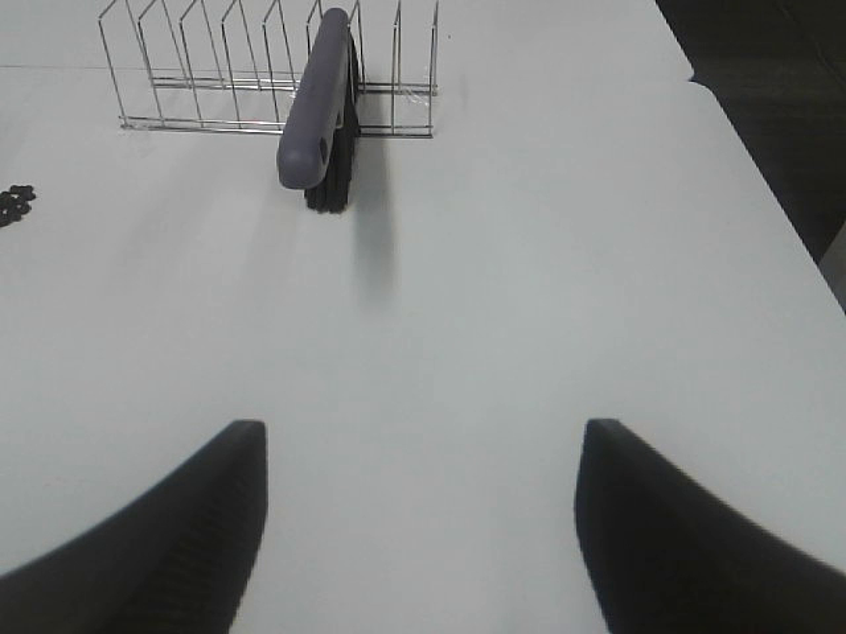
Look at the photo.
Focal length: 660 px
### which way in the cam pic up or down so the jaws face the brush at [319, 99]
up

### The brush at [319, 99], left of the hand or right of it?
left

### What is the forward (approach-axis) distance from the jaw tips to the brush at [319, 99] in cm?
35.9

